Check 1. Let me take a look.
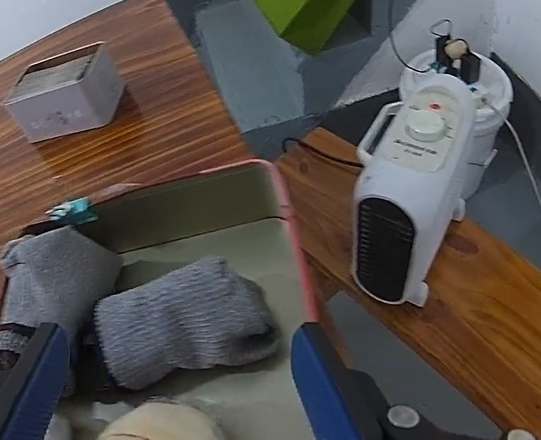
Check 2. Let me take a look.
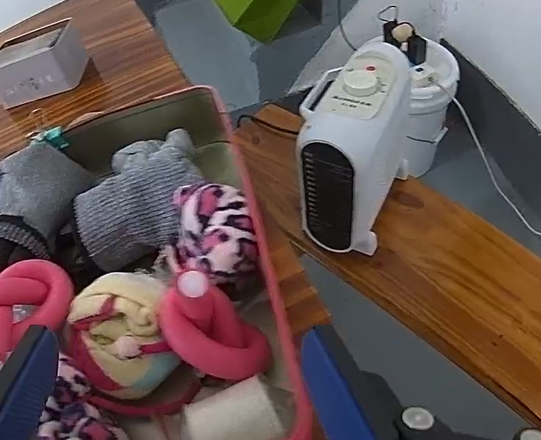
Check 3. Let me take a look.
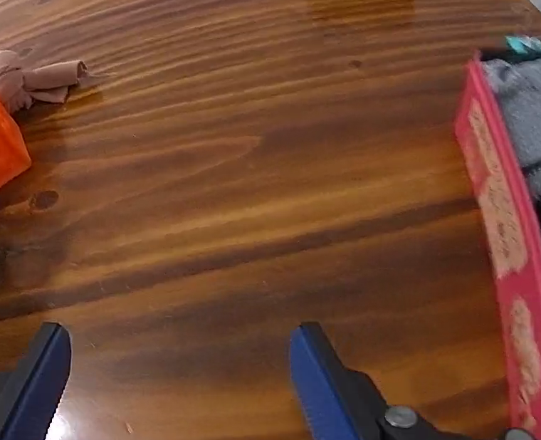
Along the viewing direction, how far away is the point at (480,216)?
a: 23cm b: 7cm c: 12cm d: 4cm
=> a
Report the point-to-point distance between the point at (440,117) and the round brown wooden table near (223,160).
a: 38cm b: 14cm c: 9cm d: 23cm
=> b
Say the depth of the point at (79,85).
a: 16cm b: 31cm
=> b
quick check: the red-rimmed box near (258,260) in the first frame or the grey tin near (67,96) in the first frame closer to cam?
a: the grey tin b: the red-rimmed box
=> b
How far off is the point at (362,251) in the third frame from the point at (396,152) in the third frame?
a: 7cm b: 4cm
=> a
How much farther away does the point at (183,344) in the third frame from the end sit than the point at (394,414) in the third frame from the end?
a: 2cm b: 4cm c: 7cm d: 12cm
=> d
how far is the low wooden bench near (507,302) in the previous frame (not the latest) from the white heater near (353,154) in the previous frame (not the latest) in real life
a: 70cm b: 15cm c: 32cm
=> c
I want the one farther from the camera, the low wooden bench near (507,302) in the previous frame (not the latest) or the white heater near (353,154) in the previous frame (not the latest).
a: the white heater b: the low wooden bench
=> b
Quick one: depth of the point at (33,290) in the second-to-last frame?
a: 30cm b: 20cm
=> b
